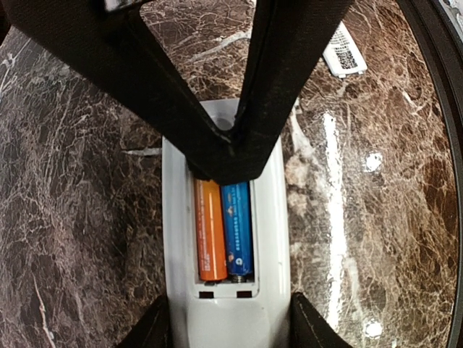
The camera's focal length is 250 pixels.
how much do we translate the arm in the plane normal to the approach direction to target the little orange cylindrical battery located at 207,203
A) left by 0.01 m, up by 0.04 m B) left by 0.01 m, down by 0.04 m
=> A
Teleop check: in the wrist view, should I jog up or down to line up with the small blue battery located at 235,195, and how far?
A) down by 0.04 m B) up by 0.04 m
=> B
